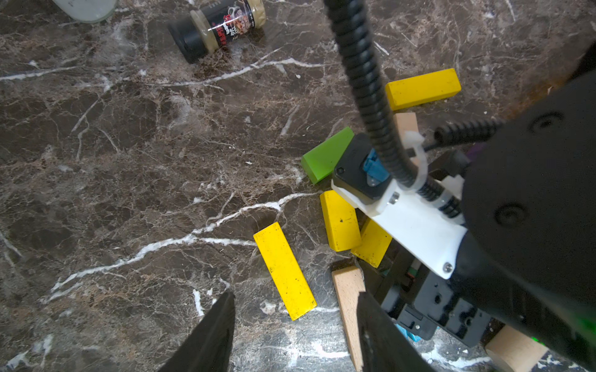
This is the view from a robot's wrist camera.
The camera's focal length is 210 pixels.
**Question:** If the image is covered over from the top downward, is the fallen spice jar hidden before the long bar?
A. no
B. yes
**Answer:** B

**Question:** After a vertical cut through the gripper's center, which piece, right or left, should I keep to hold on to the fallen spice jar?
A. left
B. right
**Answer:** A

